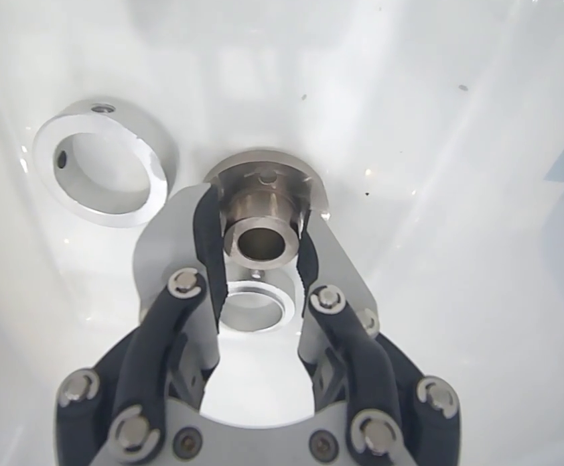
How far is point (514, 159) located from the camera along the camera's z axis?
5.10 inches

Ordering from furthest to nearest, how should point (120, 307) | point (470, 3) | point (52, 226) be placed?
point (120, 307) > point (52, 226) > point (470, 3)

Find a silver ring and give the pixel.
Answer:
(104, 171)

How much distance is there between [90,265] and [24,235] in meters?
0.036

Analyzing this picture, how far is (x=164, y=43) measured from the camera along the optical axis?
0.097 meters

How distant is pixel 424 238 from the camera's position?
15.8cm

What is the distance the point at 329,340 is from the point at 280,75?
0.277 ft

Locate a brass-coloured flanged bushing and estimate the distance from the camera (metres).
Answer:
(260, 210), 0.126 metres

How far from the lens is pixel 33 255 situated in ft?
0.529

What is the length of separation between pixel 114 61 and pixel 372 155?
0.100m

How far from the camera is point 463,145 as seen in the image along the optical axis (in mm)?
125

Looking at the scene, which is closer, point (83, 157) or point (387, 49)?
point (387, 49)

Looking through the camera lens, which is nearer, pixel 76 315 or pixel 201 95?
pixel 201 95

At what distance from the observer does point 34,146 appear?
0.103 meters

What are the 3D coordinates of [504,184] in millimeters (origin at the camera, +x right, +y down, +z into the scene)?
(93, -20, 137)

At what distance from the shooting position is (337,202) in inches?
5.61

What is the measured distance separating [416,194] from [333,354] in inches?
3.44

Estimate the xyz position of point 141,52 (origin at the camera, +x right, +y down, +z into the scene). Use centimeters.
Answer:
(-4.6, -6.0, 9.9)

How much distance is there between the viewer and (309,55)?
10.2 centimetres
